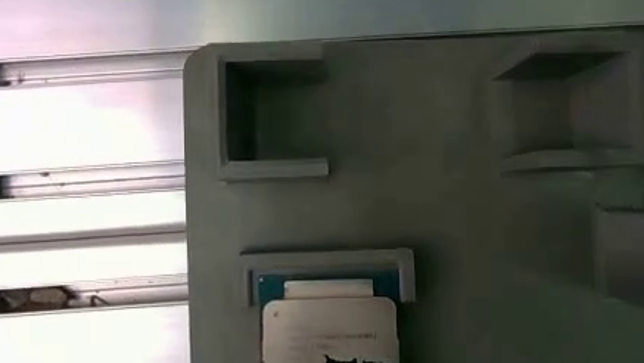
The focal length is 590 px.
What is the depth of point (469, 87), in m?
0.205
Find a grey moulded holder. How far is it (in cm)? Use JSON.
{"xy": [264, 81], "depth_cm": 19.6}
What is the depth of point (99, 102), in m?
0.206
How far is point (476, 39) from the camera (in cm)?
20.7
